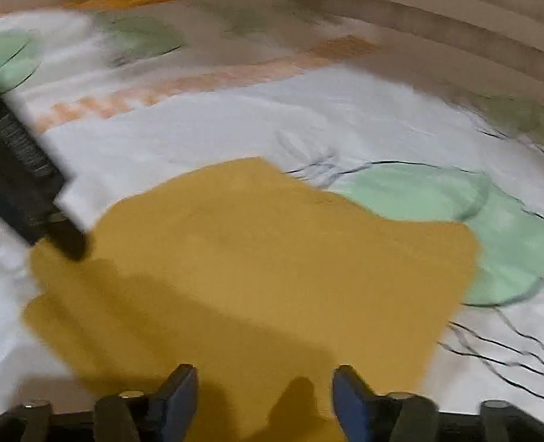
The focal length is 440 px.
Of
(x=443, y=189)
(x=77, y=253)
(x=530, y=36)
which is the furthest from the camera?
(x=530, y=36)

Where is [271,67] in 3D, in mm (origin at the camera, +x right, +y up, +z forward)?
(-1, 276, 757)

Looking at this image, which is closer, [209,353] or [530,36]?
[209,353]

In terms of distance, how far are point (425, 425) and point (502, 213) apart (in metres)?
0.38

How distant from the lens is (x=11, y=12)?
74.1 cm

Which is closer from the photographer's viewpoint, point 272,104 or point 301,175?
point 301,175

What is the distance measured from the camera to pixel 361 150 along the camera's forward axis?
19.30 inches

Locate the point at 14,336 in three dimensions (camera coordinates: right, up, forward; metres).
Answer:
(-0.130, -0.054, 0.189)

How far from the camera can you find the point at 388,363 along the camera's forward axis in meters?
0.20

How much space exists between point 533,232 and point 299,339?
285mm

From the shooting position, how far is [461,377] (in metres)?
0.21

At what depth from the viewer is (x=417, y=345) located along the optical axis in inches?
8.47

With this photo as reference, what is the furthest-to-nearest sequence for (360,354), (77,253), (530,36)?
1. (530,36)
2. (360,354)
3. (77,253)

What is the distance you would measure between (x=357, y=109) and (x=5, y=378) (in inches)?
22.23

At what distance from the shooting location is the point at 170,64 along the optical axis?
2.277 feet

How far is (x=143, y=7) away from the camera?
0.79 metres

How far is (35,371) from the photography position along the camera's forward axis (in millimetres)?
173

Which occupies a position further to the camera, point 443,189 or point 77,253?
point 443,189

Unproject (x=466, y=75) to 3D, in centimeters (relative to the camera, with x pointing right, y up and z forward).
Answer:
(43.3, 33.6, 88.8)

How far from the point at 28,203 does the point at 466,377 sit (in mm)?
225

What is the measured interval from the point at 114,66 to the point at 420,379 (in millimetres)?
642

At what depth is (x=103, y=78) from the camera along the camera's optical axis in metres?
0.61

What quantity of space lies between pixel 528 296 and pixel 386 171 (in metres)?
0.20
